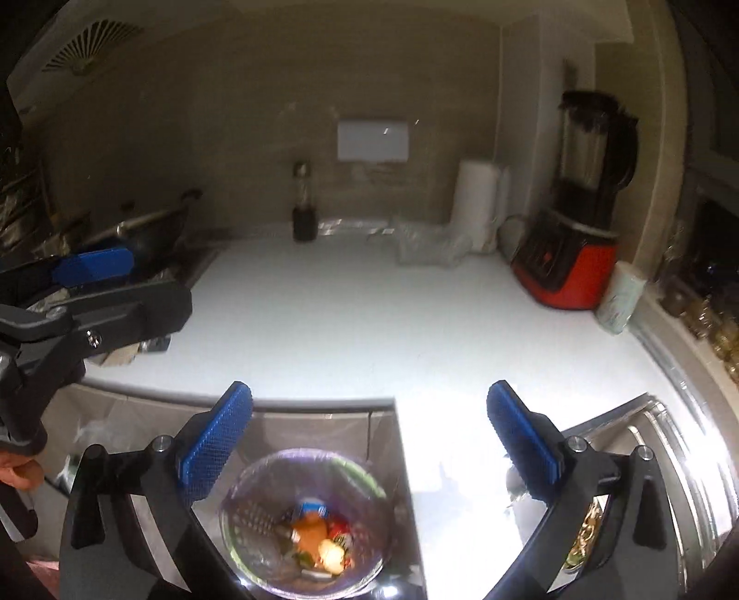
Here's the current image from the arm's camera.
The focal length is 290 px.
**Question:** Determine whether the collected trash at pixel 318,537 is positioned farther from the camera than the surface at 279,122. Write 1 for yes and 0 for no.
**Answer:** 0

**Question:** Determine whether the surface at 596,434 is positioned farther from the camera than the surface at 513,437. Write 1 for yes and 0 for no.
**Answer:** 1

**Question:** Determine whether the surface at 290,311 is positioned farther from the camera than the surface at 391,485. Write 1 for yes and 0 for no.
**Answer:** 1

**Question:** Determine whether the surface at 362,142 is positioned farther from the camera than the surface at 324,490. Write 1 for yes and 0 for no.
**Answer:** 1

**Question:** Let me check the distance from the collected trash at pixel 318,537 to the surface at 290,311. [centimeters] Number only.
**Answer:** 47.0

